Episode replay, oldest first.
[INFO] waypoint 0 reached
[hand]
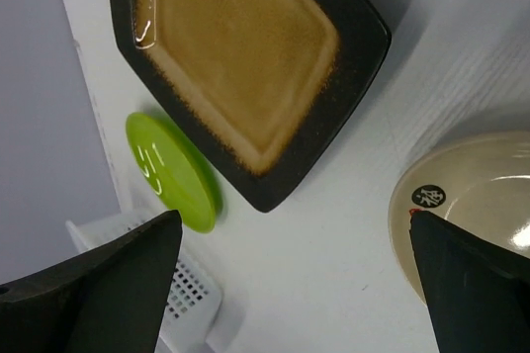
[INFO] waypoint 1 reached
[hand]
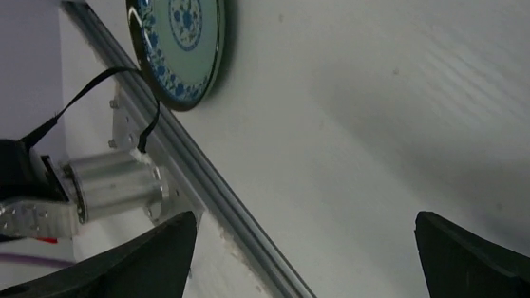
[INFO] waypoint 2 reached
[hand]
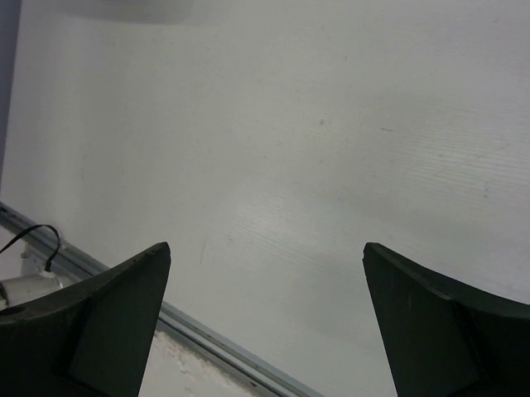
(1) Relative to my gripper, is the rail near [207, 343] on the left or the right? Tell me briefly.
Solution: Looks like left.
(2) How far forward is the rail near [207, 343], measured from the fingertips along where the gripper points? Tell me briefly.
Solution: 5.4 centimeters.
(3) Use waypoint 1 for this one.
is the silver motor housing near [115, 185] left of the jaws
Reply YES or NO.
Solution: YES
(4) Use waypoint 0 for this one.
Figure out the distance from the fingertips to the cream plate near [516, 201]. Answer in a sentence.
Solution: It's 10.3 centimeters.
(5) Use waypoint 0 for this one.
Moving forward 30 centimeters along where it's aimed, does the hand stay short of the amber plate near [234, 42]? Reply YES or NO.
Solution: NO
